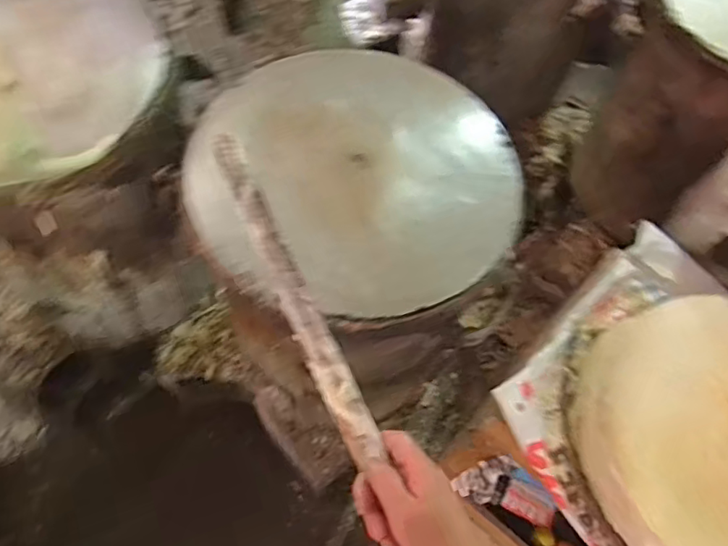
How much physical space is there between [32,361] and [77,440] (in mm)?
280

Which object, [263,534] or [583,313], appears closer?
[583,313]

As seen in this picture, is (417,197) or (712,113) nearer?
(417,197)

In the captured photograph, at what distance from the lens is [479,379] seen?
124.6cm

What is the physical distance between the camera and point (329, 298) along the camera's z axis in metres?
0.572

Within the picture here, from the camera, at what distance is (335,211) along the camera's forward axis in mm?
611

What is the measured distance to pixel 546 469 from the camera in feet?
2.262

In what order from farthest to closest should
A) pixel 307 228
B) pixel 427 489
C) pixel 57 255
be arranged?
pixel 57 255 > pixel 307 228 > pixel 427 489

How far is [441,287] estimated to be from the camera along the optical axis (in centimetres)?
58.0

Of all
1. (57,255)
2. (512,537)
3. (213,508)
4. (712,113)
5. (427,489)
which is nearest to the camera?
(427,489)

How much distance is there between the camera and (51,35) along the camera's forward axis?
2.234ft

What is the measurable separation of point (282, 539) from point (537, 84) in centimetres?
110.5

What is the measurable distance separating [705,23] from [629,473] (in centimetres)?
70.0

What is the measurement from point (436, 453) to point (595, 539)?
1.696ft

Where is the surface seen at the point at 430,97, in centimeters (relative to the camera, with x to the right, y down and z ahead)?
(8.5, -22.4, 71.5)

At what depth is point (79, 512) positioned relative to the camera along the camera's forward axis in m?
1.193

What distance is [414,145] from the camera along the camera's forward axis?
2.180 feet

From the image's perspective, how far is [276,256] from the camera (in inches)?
18.99

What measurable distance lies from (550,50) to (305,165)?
0.772m

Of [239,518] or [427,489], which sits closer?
[427,489]

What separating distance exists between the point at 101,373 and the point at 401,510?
104.4 centimetres

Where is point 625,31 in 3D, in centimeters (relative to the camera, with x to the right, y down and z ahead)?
(47.6, -43.9, 102.1)

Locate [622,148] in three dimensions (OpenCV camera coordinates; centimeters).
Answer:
(51.5, -24.7, 111.6)
